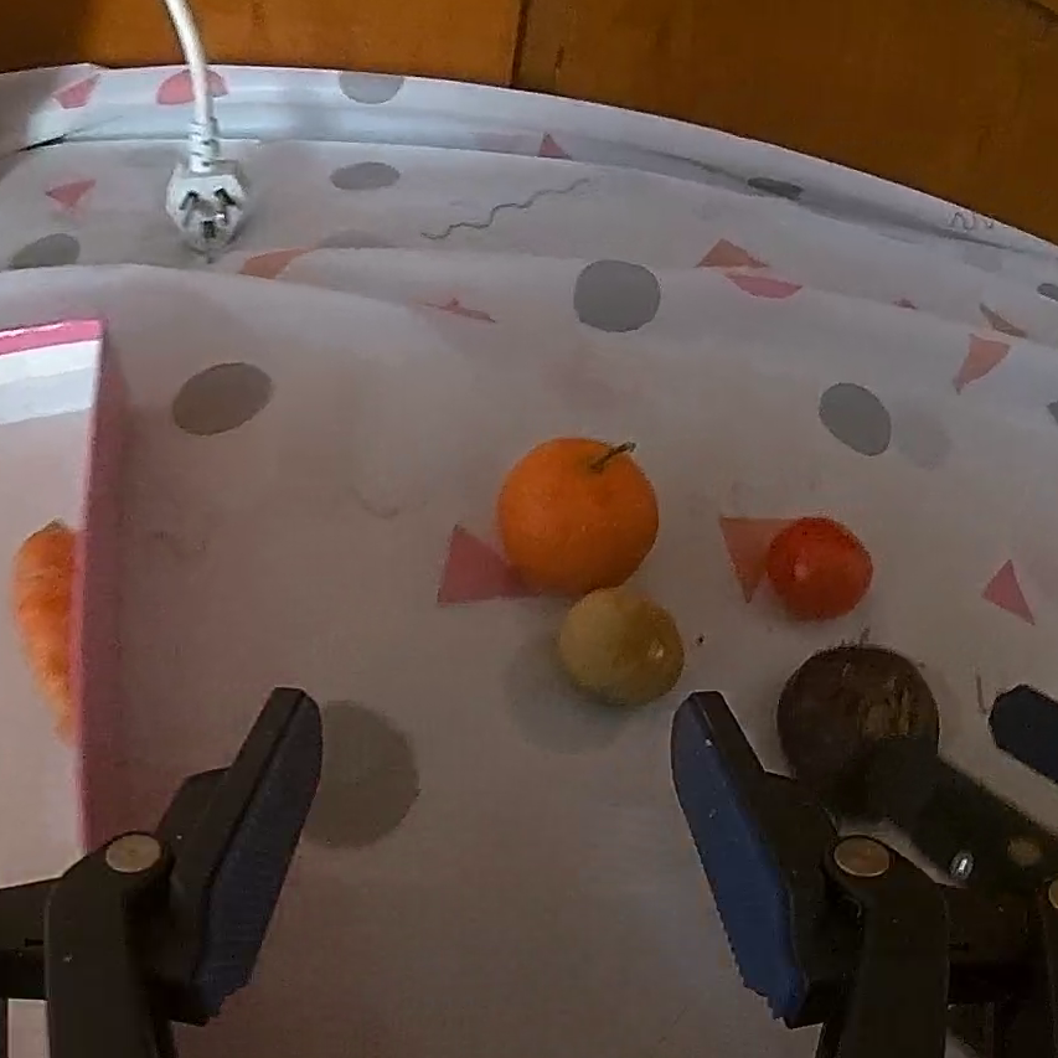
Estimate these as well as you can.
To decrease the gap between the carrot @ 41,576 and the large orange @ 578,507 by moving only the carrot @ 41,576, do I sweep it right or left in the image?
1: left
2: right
2
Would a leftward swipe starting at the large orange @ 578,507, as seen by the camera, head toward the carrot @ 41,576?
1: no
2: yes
2
